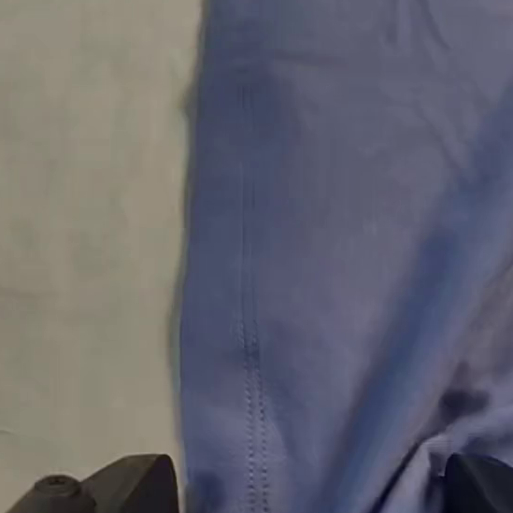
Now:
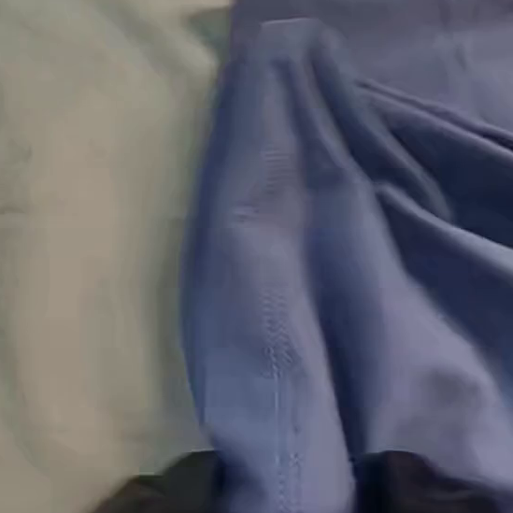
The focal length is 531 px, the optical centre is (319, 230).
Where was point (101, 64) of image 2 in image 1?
out of view
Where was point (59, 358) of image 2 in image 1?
out of view
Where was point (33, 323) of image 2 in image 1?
out of view
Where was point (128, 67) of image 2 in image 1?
out of view
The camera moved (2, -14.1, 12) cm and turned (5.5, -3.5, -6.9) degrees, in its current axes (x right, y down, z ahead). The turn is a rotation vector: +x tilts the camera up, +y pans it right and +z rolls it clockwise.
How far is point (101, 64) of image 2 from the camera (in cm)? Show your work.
Match in image 1: out of view, so can't triangulate
Depth ≈ 20.0 cm
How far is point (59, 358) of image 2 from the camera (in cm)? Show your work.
Match in image 1: out of view, so can't triangulate
Depth ≈ 12.5 cm
